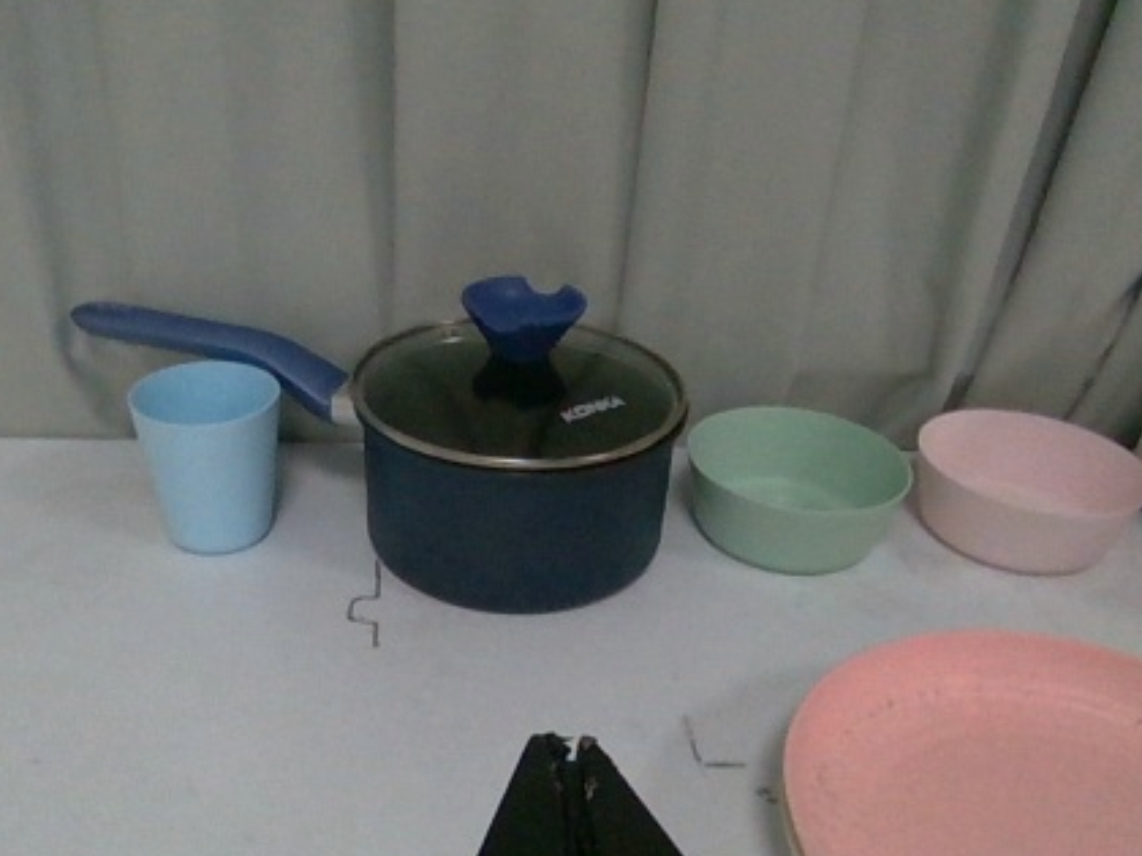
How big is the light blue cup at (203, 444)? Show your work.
Actual span ≈ 10.2 cm
Edges: (203, 362), (203, 553)
Apparent span = 553 − 362 = 191 px
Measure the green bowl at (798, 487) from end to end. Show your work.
Actual span ≈ 11.3 cm
Edges: (691, 490), (906, 490)
Apparent span = 906 − 691 = 215 px
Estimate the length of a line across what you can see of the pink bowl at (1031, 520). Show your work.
Actual span ≈ 11.1 cm
Edges: (921, 475), (1136, 511)
Apparent span = √((1136 − 921)² + (511 − 475)²) = 218 px
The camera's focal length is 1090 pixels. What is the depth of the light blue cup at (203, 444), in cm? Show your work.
Depth = focal length × actual span ÷ apparent span = 1090 × 10.2 ÷ 191 = 58.2 cm
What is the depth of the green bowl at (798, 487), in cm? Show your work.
Depth = focal length × actual span ÷ apparent span = 1090 × 11.3 ÷ 215 = 57.3 cm
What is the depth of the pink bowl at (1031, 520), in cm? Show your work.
Depth = focal length × actual span ÷ apparent span = 1090 × 11.1 ÷ 218 = 55.5 cm
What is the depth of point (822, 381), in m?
0.654
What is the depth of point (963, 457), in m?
0.643
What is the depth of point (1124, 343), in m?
0.628
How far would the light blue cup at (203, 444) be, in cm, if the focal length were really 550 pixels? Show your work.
Depth = focal length × actual span ÷ apparent span = 550 × 10.2 ÷ 191 = 29.4 cm
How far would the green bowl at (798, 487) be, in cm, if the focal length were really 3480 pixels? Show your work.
Depth = focal length × actual span ÷ apparent span = 3480 × 11.3 ÷ 215 = 182.9 cm
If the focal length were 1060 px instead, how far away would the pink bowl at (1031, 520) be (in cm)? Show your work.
Depth = focal length × actual span ÷ apparent span = 1060 × 11.1 ÷ 218 = 54.0 cm
